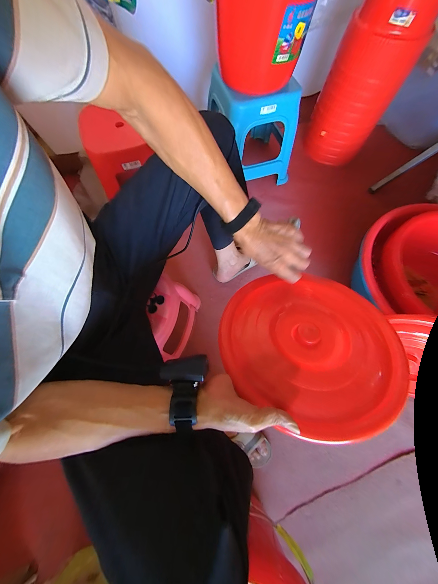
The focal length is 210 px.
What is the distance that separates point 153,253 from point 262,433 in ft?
1.97

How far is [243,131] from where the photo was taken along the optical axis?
28.92 inches

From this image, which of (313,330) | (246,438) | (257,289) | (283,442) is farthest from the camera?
(283,442)

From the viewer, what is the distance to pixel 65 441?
24.4 centimetres

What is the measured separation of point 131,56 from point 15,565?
118.0cm

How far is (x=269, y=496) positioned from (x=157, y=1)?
5.331ft

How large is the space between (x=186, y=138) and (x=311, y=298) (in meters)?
0.34

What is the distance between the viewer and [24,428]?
23.3 centimetres

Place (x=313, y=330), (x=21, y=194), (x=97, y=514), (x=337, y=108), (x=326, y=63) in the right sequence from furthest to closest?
(x=326, y=63)
(x=337, y=108)
(x=313, y=330)
(x=97, y=514)
(x=21, y=194)

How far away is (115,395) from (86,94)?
0.34 metres

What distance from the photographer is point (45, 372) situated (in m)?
0.25

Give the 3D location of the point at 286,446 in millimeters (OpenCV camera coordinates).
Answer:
(204, 469, 625)

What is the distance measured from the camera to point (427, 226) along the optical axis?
673 millimetres

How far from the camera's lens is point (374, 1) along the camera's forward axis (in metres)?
0.61

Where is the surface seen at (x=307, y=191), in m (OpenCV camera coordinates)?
(0.444, -0.504, 1.034)

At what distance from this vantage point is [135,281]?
1.366ft

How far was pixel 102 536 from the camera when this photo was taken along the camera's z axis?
0.22 metres

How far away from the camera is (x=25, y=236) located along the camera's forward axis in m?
0.21

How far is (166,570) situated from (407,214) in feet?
3.32

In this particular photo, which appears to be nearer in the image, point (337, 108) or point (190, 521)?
point (190, 521)

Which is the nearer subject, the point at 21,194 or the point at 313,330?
the point at 21,194

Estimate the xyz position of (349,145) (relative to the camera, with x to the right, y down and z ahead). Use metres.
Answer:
(0.587, -0.658, 0.926)
